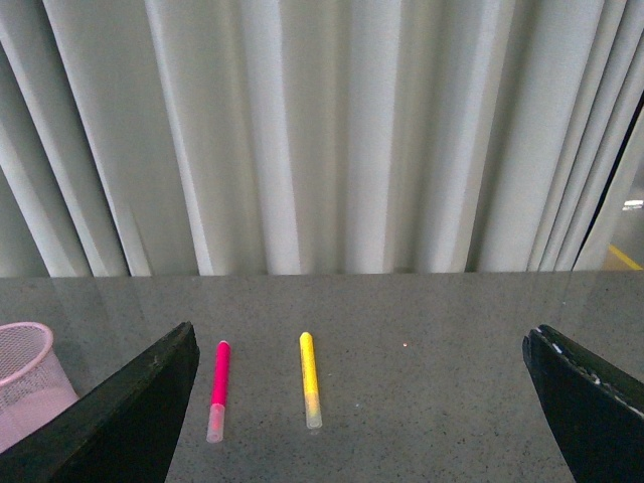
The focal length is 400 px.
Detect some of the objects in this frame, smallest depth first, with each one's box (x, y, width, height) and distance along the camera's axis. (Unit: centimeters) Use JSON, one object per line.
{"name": "pink basket", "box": [0, 322, 78, 131], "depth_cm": 35.3}
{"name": "pink marker", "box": [206, 341, 24, 102], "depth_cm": 39.9}
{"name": "yellow marker", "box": [300, 332, 22, 97], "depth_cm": 44.5}
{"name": "white curtain", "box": [0, 0, 644, 277], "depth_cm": 58.0}

